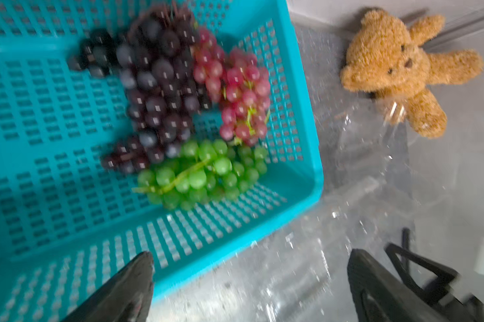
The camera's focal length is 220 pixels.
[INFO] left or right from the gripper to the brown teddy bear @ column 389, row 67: Right.
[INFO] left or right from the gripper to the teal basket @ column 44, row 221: Left.
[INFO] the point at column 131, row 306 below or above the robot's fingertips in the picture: Below.
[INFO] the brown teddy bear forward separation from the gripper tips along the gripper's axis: 36 cm.
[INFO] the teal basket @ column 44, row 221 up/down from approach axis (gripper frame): 7 cm down.
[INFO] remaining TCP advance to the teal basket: 9 cm.
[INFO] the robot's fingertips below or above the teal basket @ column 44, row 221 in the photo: Below.
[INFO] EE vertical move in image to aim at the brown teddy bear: Up.
